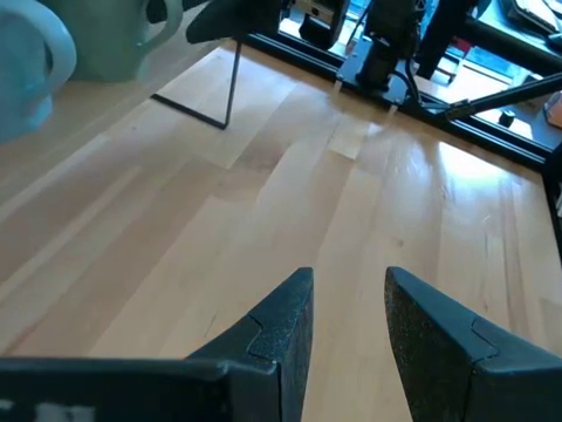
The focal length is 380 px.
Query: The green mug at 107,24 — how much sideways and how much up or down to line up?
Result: Needs 5.8 inches left and 3.5 inches up to point at the green mug at 107,24.
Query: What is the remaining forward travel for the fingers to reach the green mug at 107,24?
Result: About 7.0 inches, forward only.
